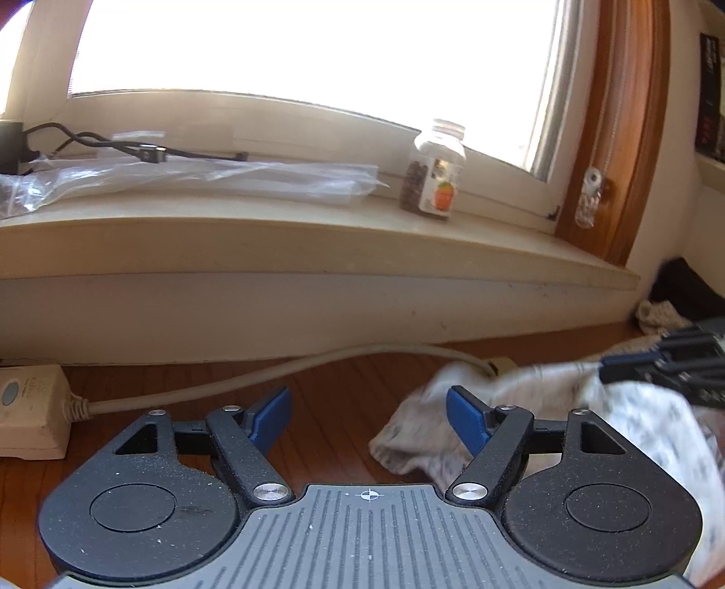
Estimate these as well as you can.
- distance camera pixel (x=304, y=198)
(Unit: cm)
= 20.6
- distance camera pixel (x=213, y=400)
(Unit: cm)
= 18.7
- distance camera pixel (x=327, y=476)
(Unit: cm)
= 16.1
